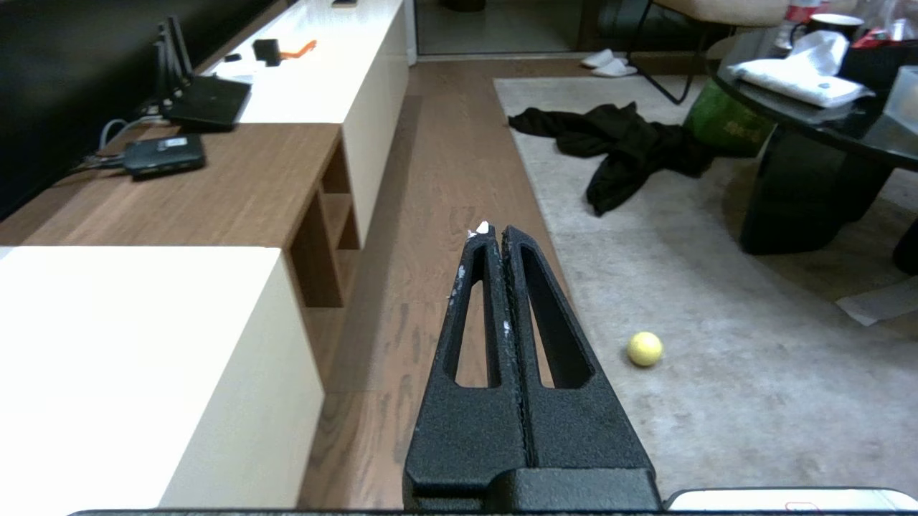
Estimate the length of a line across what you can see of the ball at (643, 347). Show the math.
Physical span ≈ 6.4 cm
Opposite edges: (632, 336), (657, 361)
Span in the image = √((657 - 632)² + (361 - 336)²) = 35 px
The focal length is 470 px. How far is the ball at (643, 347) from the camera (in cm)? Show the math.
Depth = focal length × physical span / span in the image = 470 × 6.4 / 35 = 85.9 cm
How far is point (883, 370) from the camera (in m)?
0.904
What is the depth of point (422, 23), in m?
2.865
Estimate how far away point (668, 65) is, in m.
2.385
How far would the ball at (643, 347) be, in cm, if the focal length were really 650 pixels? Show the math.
Depth = focal length × physical span / span in the image = 650 × 6.4 / 35 = 118.9 cm
